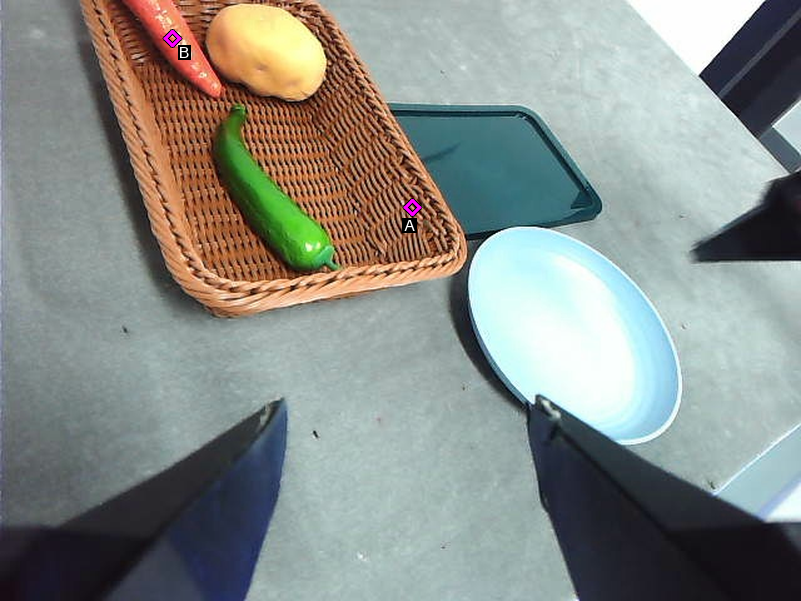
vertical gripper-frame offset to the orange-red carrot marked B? Shift 0.104 m up to line up.
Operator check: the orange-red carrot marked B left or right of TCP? From what I can see, left.
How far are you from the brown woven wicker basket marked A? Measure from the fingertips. Something like 0.294 m.
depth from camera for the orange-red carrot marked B 0.397 m from the camera.
